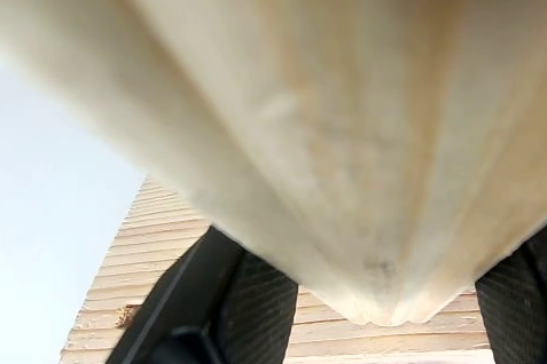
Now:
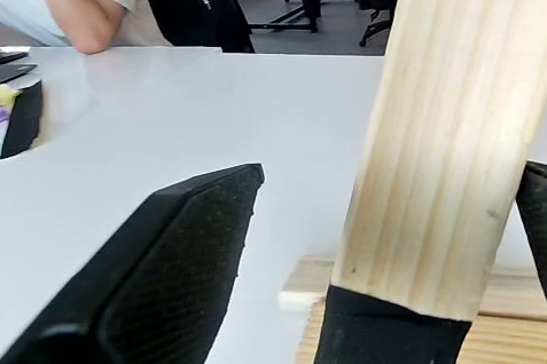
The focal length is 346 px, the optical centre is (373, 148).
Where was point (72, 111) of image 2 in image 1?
out of view
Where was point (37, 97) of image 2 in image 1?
out of view
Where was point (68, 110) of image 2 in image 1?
out of view
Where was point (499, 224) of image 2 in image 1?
moved
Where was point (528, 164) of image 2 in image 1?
moved
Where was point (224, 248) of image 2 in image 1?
on the gripper
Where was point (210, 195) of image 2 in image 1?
on the gripper
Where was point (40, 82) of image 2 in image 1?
out of view
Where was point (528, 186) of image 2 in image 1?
on the gripper
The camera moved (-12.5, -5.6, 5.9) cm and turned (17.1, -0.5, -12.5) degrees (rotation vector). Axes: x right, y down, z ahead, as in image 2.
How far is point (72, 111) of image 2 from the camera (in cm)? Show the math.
Match in image 1: out of view, so can't triangulate
Depth by eye: about 52.5 cm
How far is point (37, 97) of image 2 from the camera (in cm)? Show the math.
Match in image 1: out of view, so can't triangulate
Depth by eye: about 56.5 cm
